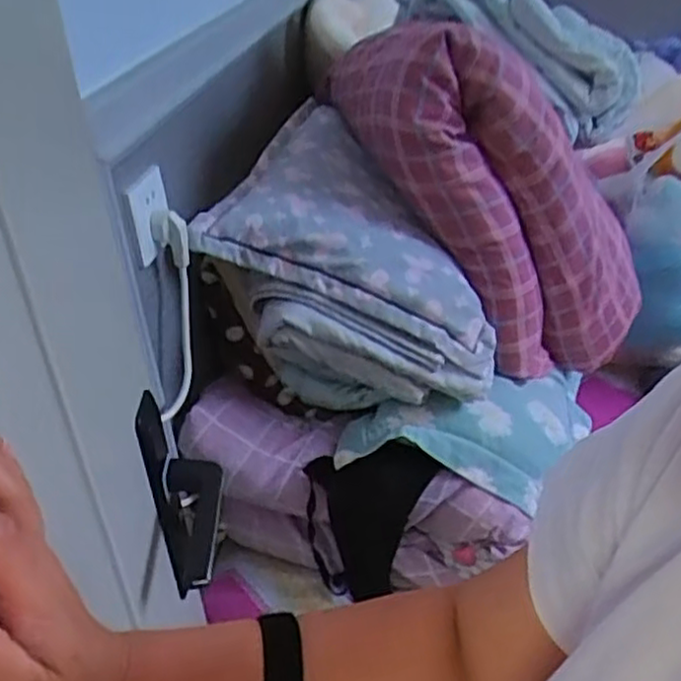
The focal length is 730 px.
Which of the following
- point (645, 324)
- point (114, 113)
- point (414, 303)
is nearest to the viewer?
point (114, 113)

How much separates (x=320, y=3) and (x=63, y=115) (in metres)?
0.873

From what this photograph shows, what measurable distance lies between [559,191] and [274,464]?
48.8 cm

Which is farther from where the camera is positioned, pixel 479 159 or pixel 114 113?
pixel 479 159

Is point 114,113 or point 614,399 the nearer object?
point 114,113

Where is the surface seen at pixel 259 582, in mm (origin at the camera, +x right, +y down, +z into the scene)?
(-109, 325, 975)

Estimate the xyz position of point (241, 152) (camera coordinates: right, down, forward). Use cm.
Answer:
(-16.9, -32.0, 123.6)

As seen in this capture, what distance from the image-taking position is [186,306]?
2.763 feet

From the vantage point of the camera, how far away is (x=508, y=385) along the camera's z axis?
3.176 ft

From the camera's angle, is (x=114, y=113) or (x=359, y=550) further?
(x=359, y=550)

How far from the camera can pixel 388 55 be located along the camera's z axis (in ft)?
3.018

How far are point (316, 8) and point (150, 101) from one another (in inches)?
29.33

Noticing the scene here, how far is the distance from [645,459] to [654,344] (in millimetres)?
1020

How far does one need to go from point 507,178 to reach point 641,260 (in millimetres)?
397

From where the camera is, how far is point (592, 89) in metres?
1.041

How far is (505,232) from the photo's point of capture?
0.893 meters

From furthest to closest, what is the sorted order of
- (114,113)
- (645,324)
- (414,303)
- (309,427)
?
(645,324), (309,427), (414,303), (114,113)

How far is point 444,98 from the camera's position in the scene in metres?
0.834

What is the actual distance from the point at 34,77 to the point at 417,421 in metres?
0.540

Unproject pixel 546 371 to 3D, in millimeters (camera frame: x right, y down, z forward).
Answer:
(294, 44, 1038)

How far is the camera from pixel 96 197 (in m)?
0.701

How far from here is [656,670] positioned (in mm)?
240

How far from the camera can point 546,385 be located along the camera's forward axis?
3.294ft
